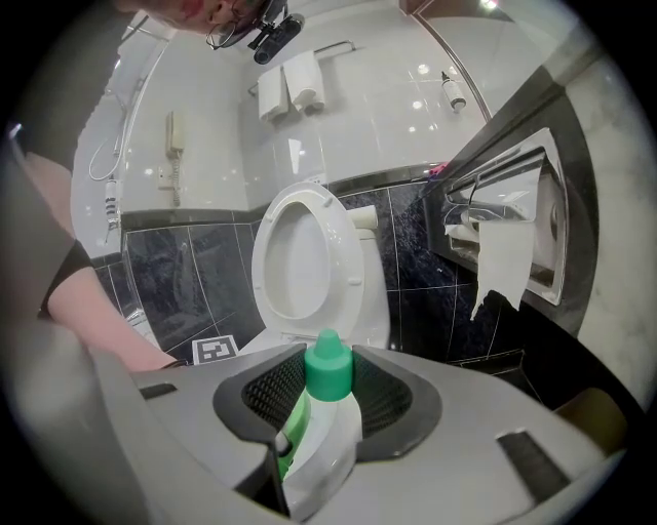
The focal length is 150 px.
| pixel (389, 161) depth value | 19.7 in |
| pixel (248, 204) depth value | 29.3 in |
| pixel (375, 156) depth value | 20.1 in |
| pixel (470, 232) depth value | 8.8 in |
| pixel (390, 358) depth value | 3.2 in |
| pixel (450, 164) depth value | 9.7 in |
